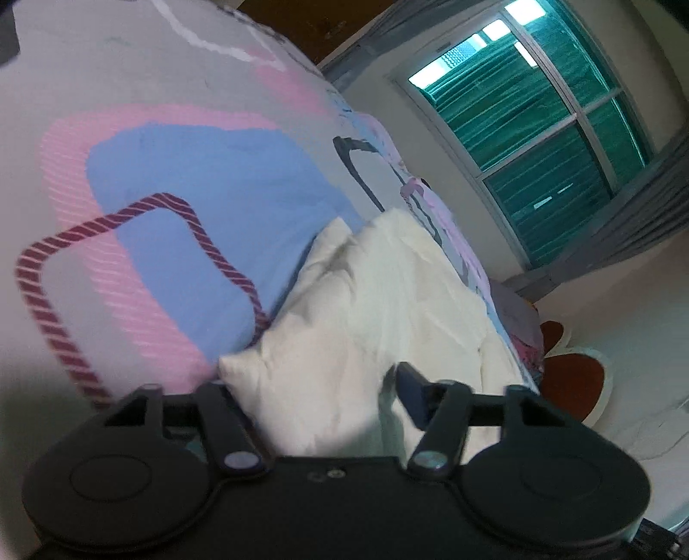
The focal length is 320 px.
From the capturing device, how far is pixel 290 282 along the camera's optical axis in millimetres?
197

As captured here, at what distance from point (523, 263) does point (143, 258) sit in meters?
2.211

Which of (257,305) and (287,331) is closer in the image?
(287,331)

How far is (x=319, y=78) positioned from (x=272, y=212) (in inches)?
20.85

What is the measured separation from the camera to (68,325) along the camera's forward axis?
0.083 meters

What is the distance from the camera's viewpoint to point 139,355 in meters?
0.101

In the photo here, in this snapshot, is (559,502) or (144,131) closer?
(559,502)

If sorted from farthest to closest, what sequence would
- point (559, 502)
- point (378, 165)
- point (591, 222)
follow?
point (591, 222)
point (378, 165)
point (559, 502)

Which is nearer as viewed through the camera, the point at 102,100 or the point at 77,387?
the point at 77,387

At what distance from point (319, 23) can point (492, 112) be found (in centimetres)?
117.8

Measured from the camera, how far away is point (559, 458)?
0.051 m

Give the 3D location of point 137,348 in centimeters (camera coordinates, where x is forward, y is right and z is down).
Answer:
(10.2, -7.5, 2.1)

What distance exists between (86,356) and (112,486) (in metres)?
0.062

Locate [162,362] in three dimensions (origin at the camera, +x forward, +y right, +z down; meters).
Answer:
(0.108, -0.067, 0.027)

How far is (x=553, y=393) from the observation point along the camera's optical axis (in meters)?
1.423

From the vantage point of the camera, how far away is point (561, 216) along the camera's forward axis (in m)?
1.709

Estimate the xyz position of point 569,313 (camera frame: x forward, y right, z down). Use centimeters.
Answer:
(185.7, 163.6, 15.8)

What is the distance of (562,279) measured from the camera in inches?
69.22

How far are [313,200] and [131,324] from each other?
19.6cm

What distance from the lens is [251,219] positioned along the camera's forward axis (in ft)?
0.632

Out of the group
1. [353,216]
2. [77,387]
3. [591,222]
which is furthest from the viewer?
[591,222]

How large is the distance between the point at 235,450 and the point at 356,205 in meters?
0.315

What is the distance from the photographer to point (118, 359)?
9.4 cm
